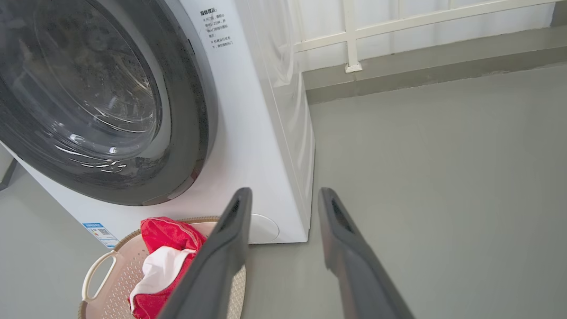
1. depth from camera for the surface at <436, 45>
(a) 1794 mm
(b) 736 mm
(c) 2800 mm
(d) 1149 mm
(d)
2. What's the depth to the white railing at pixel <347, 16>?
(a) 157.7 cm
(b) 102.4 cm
(b)
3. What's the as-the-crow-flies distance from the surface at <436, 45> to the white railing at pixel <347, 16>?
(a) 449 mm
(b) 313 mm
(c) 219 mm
(a)
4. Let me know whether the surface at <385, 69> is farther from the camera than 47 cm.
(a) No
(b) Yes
(b)
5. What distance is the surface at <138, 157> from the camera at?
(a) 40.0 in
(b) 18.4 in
(b)
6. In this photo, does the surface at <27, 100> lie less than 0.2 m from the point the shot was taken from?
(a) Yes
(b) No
(b)
